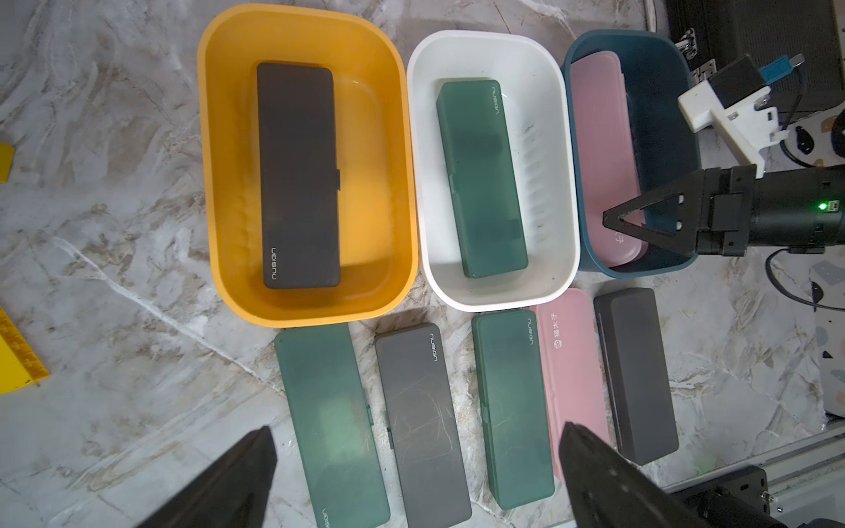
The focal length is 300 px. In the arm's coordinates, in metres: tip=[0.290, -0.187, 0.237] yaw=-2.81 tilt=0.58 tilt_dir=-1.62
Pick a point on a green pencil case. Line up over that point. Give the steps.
Green pencil case: at (330, 409)
Spot straight below the gripper: (367, 338)
Error right in the image ≈ -0.036 m
Error up in the image ≈ -0.058 m
Image right, in the arm's axes = (cos(yaw), sin(yaw)) = (cos(-2.81), sin(-2.81)) = (-0.946, -0.326)
Image up, in the arm's axes = (-sin(yaw), cos(yaw)) = (0.326, -0.946)
Move = error right · image right + error up · image up = -0.036 · (-0.946, -0.326) + (-0.058) · (0.326, -0.946) = (0.015, 0.067) m
New position = tip + move = (0.290, -0.187) + (0.015, 0.067) = (0.305, -0.120) m
Distance to move = √(0.015² + 0.067²) = 0.069 m
Lined up before moving (within 0.02 m)? 0.069 ≥ 0.02, so no
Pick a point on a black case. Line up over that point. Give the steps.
Black case: at (300, 178)
Spot straight below the gripper: (367, 338)
Error right in the image ≈ -0.064 m
Error up in the image ≈ 0.142 m
Image right, in the arm's axes = (cos(yaw), sin(yaw)) = (cos(-2.81), sin(-2.81)) = (-0.946, -0.326)
Image up, in the arm's axes = (-sin(yaw), cos(yaw)) = (0.326, -0.946)
Move = error right · image right + error up · image up = -0.064 · (-0.946, -0.326) + 0.142 · (0.326, -0.946) = (0.107, -0.113) m
New position = tip + move = (0.290, -0.187) + (0.107, -0.113) = (0.397, -0.300) m
Distance to move = √(0.107² + (-0.113)²) = 0.156 m
Lined up before moving (within 0.02 m)? 0.156 ≥ 0.02, so no
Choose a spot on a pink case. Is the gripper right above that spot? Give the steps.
Pink case: at (573, 380)
Spot straight below the gripper: (367, 338)
Error right in the image ≈ 0.235 m
Error up in the image ≈ -0.050 m
Image right, in the arm's axes = (cos(yaw), sin(yaw)) = (cos(-2.81), sin(-2.81)) = (-0.946, -0.326)
Image up, in the arm's axes = (-sin(yaw), cos(yaw)) = (0.326, -0.946)
Move = error right · image right + error up · image up = 0.235 · (-0.946, -0.326) + (-0.050) · (0.326, -0.946) = (-0.239, -0.029) m
New position = tip + move = (0.290, -0.187) + (-0.239, -0.029) = (0.051, -0.216) m
Distance to move = √((-0.239)² + (-0.029)²) = 0.241 m
Lined up (within 0.02 m)? 0.241 ≥ 0.02, so no
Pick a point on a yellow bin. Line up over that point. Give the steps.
Yellow bin: at (256, 34)
Spot straight below the gripper: (367, 338)
Error right in the image ≈ -0.099 m
Error up in the image ≈ 0.248 m
Image right, in the arm's axes = (cos(yaw), sin(yaw)) = (cos(-2.81), sin(-2.81)) = (-0.946, -0.326)
Image up, in the arm's axes = (-sin(yaw), cos(yaw)) = (0.326, -0.946)
Move = error right · image right + error up · image up = -0.099 · (-0.946, -0.326) + 0.248 · (0.326, -0.946) = (0.175, -0.202) m
New position = tip + move = (0.290, -0.187) + (0.175, -0.202) = (0.465, -0.389) m
Distance to move = √(0.175² + (-0.202)²) = 0.267 m
Lined up before moving (within 0.02 m)? 0.267 ≥ 0.02, so no
